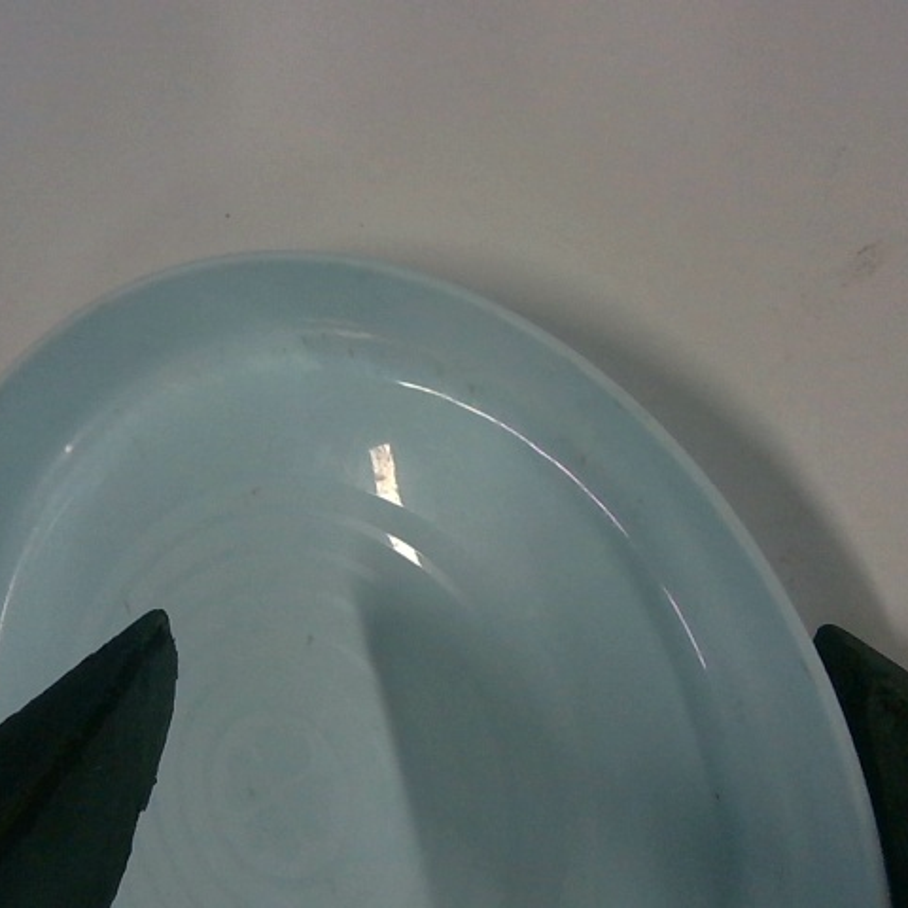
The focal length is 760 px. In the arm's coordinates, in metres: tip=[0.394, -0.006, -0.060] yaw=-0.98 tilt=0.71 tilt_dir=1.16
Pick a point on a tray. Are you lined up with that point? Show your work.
Tray: pixel (371, 627)
Spot straight below the gripper: (525, 628)
Error right in the image ≈ -0.026 m
Error up in the image ≈ -0.002 m
Image right, in the arm's axes = (cos(yaw), sin(yaw)) = (cos(-0.98), sin(-0.98)) = (0.557, -0.830)
Image up, in the arm's axes = (-sin(yaw), cos(yaw)) = (0.830, 0.557)
Move = error right · image right + error up · image up = -0.026 · (0.557, -0.830) + (-0.002) · (0.830, 0.557) = (-0.016, 0.020) m
Goal = tip + move = (0.394, -0.006) + (-0.016, 0.020) = (0.378, 0.014) m
Distance to move = √((-0.016)² + 0.020²) = 0.026 m
Lined up (within 0.02 m)? 0.026 ≥ 0.02, so no
